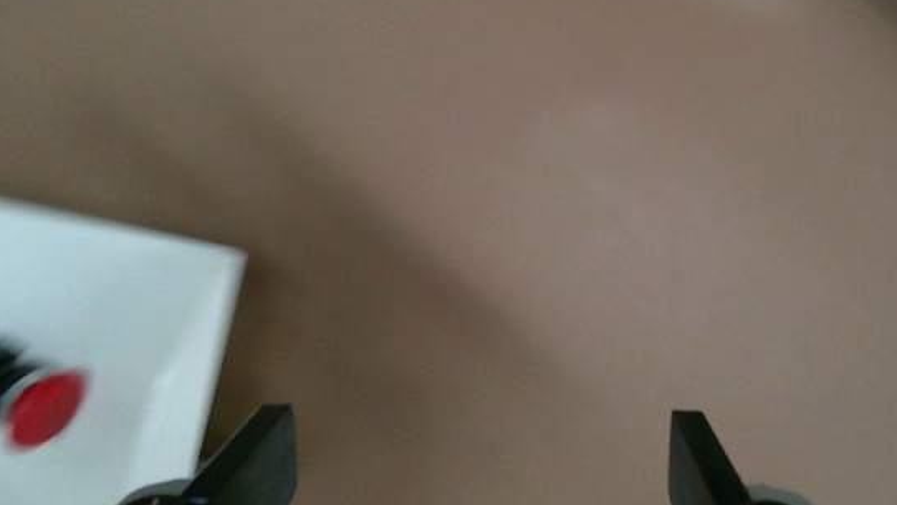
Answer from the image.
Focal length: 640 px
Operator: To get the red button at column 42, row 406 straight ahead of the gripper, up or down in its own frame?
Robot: Move down.
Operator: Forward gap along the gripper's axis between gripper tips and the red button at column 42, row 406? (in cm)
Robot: 25.2 centimetres along the approach axis.
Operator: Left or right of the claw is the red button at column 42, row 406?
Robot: Easy: left.
